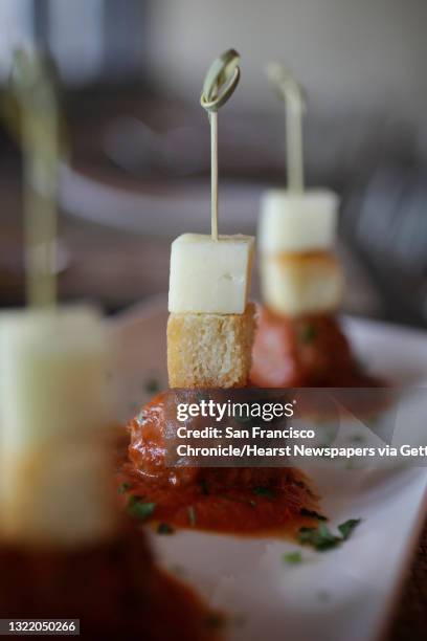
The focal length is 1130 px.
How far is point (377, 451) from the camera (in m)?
0.28
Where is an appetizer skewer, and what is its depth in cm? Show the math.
Location: (209, 365)
Opposite edges: (214, 63), (214, 528)
Apparent span = 528 − 63 = 465 px
Actual span ≈ 11.0 cm
Depth = focal length × actual span ÷ apparent span = 1130 × 11.0 ÷ 465 = 26.7 cm
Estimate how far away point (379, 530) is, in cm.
26.5
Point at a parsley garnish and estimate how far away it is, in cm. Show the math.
Location: (326, 535)
Opposite edges: (299, 542), (358, 524)
Apparent span = √((358 − 299)² + (542 − 524)²) = 62 px
Actual span ≈ 1.4 cm
Depth = focal length × actual span ÷ apparent span = 1130 × 1.4 ÷ 62 = 25.5 cm
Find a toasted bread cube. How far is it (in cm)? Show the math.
Location: (210, 349)
Opposite edges: (167, 362), (252, 335)
Apparent span = √((252 − 167)² + (362 − 335)²) = 89 px
Actual span ≈ 2.1 cm
Depth = focal length × actual span ÷ apparent span = 1130 × 2.1 ÷ 89 = 26.7 cm
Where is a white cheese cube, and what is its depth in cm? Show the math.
Location: (210, 273)
Opposite edges: (169, 299), (252, 248)
Apparent span = √((252 − 169)² + (299 − 248)²) = 97 px
Actual span ≈ 2.2 cm
Depth = focal length × actual span ÷ apparent span = 1130 × 2.2 ÷ 97 = 25.6 cm
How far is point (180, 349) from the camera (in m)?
0.27
